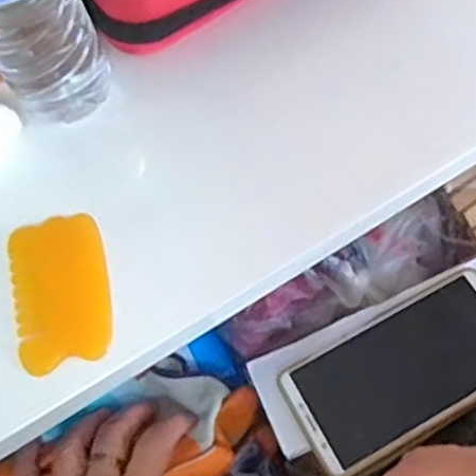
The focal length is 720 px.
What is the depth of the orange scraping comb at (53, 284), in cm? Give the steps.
Edges: (52, 217), (68, 360)
Actual size ≈ 8.3 cm
Size in the image = √((68 - 52)² + (360 - 217)²) = 144 px
Distance from the camera = focal length · actual size / size in the image = 720 · 8.3 / 144 = 41.5 cm
